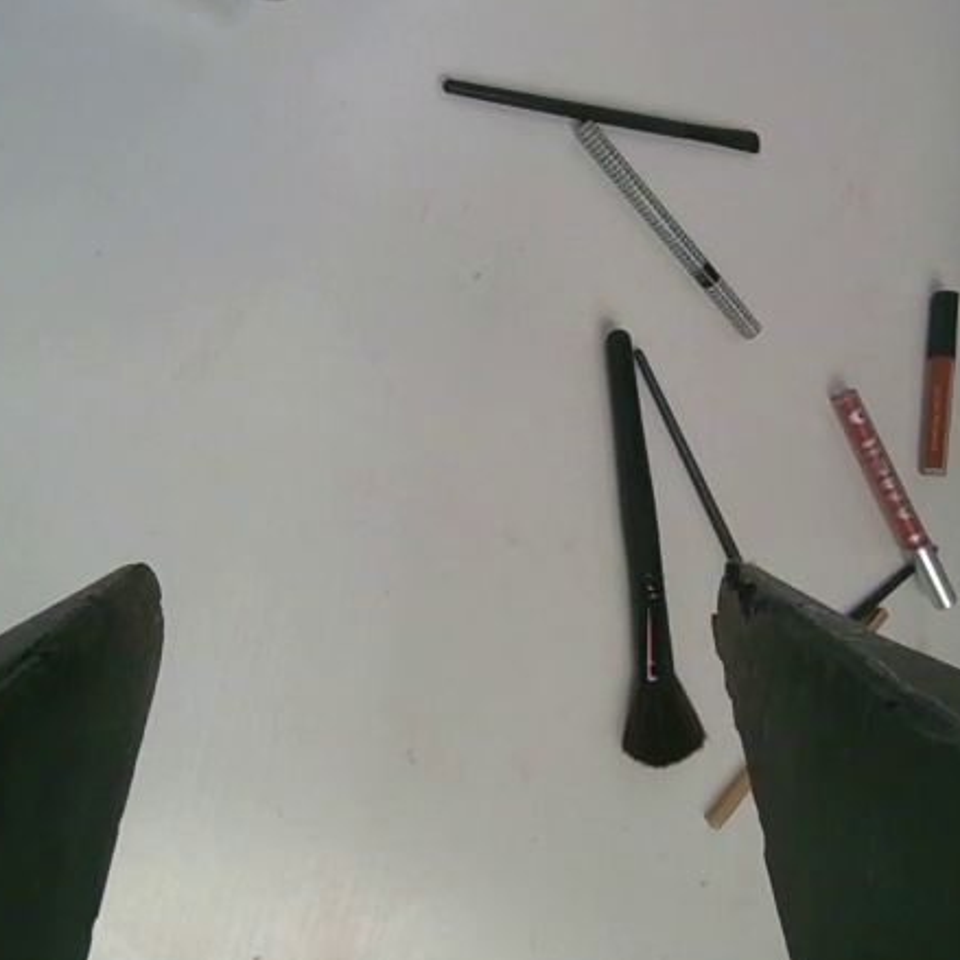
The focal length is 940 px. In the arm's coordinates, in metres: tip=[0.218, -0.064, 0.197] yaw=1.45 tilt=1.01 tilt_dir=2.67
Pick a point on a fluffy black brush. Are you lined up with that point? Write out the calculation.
Fluffy black brush: pixel (663, 735)
Going straight down, the gripper lands at: (168, 544)
Offset right in the picture ~ 0.211 m
Offset up in the picture ~ -0.088 m
Picture right, in the arm's axes = (cos(yaw), sin(yaw)) = (cos(1.45), sin(1.45)) = (0.121, 0.993)
Picture up, in the arm's axes = (-sin(yaw), cos(yaw)) = (-0.993, 0.121)
Move = offset right * picture right + offset up * picture up = 0.211 * (0.121, 0.993) + (-0.088) * (-0.993, 0.121) = (0.113, 0.199) m
Target = tip + move = (0.218, -0.064) + (0.113, 0.199) = (0.331, 0.135) m
Length of the move = sqrt(0.113**2 + 0.199**2) = 0.229 m
Lined up (within 0.02 m)? 0.229 >= 0.02, so no
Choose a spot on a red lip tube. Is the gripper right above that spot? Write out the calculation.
Red lip tube: pixel (849, 412)
Going straight down, the gripper lands at: (168, 544)
Offset right in the picture ~ 0.340 m
Offset up in the picture ~ 0.059 m
Picture right, in the arm's axes = (cos(yaw), sin(yaw)) = (cos(1.45), sin(1.45)) = (0.121, 0.993)
Picture up, in the arm's axes = (-sin(yaw), cos(yaw)) = (-0.993, 0.121)
Move = offset right * picture right + offset up * picture up = 0.340 * (0.121, 0.993) + 0.059 * (-0.993, 0.121) = (-0.017, 0.345) m
Target = tip + move = (0.218, -0.064) + (-0.017, 0.345) = (0.201, 0.281) m
Length of the move = sqrt((-0.017)**2 + 0.345**2) = 0.345 m
Lined up (within 0.02 m)? 0.345 >= 0.02, so no
